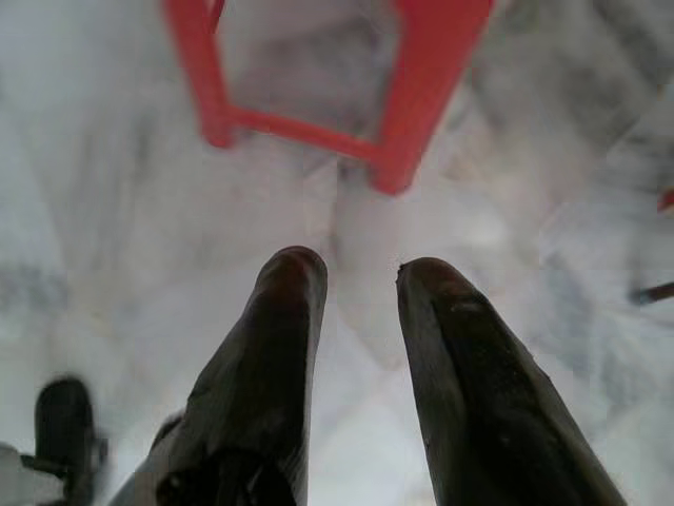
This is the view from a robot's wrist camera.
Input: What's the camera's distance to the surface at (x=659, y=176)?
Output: Close to 30.7 inches.
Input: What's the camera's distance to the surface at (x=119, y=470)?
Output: Close to 24.8 inches.
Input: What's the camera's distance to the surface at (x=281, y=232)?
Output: Close to 26.6 inches.
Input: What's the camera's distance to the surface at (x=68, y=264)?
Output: Close to 25.7 inches.
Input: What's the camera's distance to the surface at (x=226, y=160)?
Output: Close to 26.8 inches.
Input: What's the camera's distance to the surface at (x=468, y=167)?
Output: Close to 28.0 inches.
